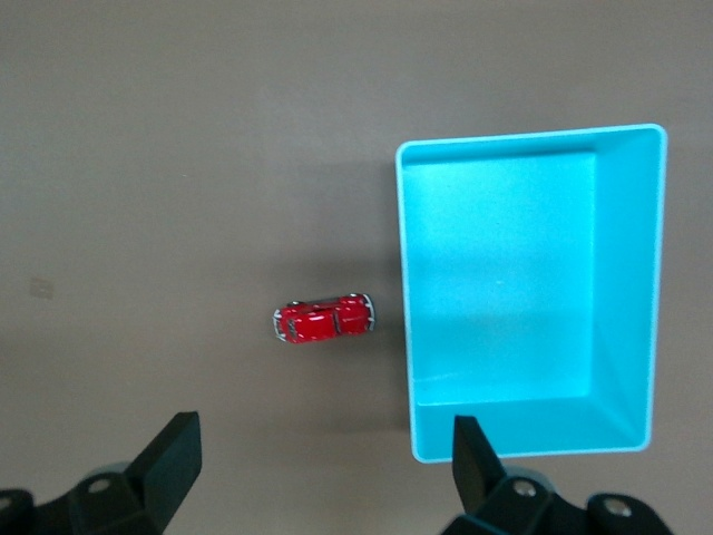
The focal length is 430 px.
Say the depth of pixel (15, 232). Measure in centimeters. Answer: 50.9 centimetres
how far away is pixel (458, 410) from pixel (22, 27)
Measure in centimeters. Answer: 66.0 centimetres
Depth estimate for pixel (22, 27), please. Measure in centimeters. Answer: 47.0 centimetres
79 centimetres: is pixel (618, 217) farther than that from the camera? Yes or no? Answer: no
